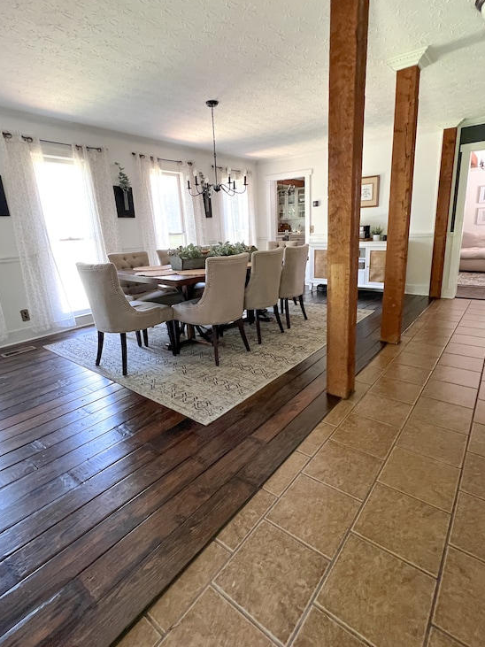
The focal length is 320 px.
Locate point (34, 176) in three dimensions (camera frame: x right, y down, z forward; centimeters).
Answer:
(-241, -172, 369)

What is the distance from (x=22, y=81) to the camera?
277 cm

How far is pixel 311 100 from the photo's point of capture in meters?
3.39

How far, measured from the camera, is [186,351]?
3.22m

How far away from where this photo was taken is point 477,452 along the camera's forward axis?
1.66 metres

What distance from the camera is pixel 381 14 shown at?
6.44 feet

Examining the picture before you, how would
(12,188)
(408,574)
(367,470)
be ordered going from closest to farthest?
(408,574) → (367,470) → (12,188)

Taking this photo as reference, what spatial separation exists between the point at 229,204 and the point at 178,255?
10.6 ft

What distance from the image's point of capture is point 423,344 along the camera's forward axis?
3.09 meters

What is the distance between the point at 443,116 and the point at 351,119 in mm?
3422

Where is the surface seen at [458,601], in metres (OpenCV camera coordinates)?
(0.69, 0.88, 1.03)

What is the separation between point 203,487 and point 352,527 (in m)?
0.68

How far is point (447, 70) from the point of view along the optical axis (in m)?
2.74

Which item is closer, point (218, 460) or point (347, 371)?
point (218, 460)

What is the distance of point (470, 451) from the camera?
5.48 ft

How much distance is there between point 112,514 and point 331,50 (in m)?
2.62

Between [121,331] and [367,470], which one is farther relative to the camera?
[121,331]

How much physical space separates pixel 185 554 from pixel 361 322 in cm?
321

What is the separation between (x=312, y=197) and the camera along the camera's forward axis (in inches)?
235

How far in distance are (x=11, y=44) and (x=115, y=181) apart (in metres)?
2.28

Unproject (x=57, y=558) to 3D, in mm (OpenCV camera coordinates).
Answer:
(-703, 888, 1278)

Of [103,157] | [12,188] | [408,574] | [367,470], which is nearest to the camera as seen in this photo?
[408,574]

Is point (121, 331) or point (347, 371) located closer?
point (347, 371)
